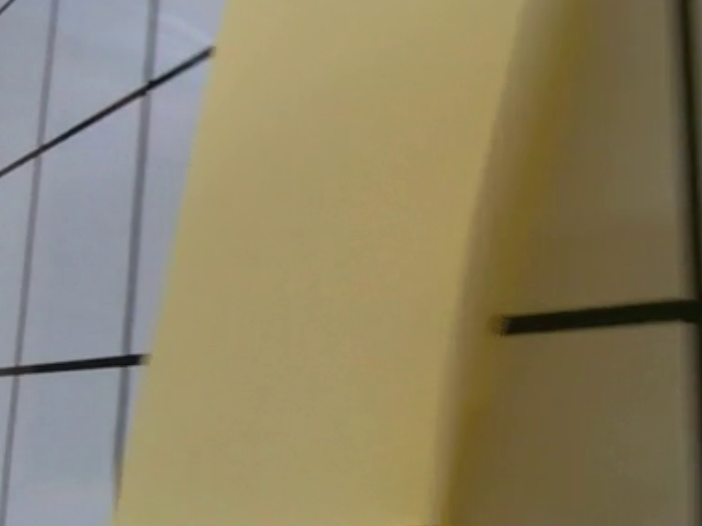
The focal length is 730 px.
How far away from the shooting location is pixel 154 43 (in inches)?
11.13

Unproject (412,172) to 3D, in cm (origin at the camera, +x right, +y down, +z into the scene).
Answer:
(1.3, -1.9, 15.7)

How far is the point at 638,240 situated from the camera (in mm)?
125

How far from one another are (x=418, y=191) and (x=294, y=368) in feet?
0.16

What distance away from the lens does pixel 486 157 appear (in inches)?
5.75

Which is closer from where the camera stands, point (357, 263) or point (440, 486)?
point (440, 486)

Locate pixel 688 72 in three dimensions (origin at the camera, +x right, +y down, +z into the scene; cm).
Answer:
(5.9, -3.4, 12.4)

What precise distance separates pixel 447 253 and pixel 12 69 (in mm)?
332

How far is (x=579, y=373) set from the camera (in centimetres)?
13.0

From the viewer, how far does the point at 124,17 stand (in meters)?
0.31

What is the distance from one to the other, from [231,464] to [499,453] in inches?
2.69

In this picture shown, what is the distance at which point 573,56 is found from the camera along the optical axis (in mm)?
142

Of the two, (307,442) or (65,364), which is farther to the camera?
(65,364)

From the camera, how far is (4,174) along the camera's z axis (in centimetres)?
38.7

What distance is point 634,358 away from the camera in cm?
12.2

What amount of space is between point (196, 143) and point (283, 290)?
0.06 meters

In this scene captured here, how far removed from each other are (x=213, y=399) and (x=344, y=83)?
8.2 centimetres

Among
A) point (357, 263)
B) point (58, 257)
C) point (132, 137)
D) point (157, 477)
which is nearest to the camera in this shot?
point (357, 263)

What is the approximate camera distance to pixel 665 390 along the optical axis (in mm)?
117

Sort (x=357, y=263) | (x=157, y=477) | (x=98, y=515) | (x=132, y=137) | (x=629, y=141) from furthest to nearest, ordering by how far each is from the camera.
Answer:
(x=132, y=137) > (x=98, y=515) > (x=157, y=477) > (x=357, y=263) > (x=629, y=141)

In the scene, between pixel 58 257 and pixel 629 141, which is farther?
pixel 58 257

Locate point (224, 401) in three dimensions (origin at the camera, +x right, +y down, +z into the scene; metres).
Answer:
(-0.030, 0.034, 0.181)

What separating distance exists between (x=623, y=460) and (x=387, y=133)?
0.08m
